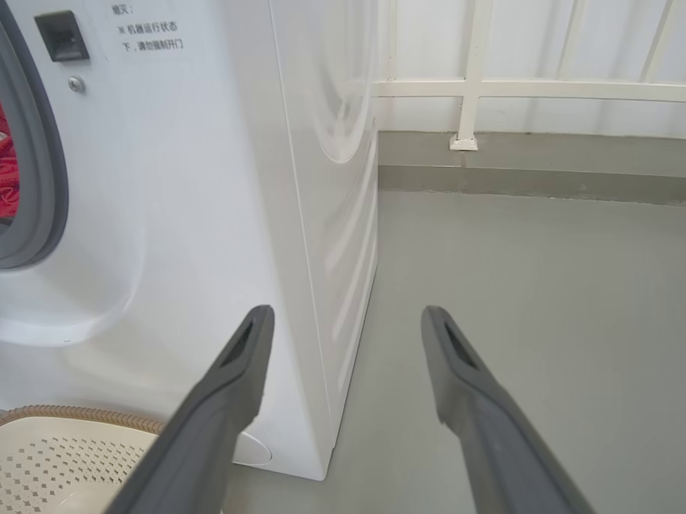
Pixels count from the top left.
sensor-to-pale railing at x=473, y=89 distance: 1.03 metres
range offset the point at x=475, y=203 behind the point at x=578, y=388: 0.45 metres
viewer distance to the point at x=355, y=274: 0.50 metres
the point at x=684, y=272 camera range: 0.73 metres
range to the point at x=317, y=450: 0.38 metres
